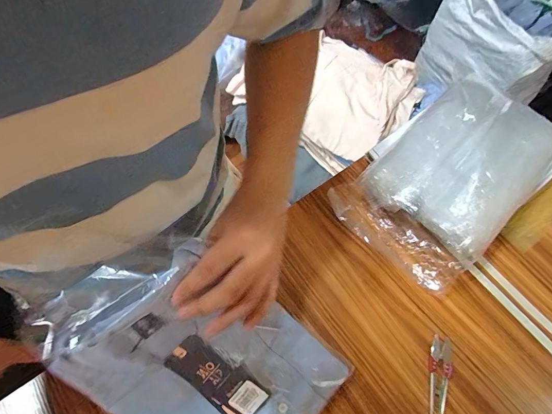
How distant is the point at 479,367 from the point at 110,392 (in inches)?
17.25

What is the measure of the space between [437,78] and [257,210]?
1.208 metres

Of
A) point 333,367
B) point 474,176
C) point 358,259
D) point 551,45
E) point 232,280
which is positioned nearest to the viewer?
point 232,280

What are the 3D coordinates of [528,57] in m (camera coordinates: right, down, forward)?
(0.747, -0.442, 0.968)

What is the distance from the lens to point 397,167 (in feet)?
1.543

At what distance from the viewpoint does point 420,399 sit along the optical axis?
0.401m

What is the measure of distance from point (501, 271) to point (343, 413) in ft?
0.969

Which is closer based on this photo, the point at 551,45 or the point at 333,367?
the point at 333,367

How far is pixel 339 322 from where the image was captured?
443mm

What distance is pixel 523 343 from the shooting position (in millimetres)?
426

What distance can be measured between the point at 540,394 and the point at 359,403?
0.224 metres

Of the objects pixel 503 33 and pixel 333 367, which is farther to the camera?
pixel 503 33

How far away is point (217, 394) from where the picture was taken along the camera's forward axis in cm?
35.7

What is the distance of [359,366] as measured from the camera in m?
0.419

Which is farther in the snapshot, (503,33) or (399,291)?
(503,33)

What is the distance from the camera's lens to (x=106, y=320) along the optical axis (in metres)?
0.308

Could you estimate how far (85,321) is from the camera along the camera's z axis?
31.2cm

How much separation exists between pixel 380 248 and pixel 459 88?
0.263m

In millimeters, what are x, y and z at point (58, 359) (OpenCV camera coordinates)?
(-214, 150, 315)

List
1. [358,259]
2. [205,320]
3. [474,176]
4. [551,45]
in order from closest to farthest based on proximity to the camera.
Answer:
[205,320] → [474,176] → [358,259] → [551,45]

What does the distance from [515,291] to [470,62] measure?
937mm

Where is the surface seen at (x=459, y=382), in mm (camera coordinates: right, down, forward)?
(231, 222, 408)

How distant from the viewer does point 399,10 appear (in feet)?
5.597
